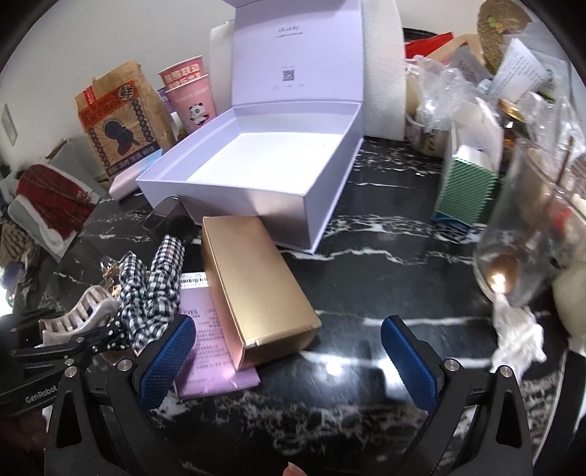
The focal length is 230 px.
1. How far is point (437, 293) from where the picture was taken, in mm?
144 mm.
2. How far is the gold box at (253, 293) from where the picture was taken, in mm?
118 mm.
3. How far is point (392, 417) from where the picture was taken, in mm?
99 mm.
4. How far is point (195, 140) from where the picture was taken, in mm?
290 mm.
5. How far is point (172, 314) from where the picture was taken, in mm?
114 mm.
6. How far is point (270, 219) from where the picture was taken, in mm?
174 mm.
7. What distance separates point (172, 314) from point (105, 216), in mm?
347 mm.
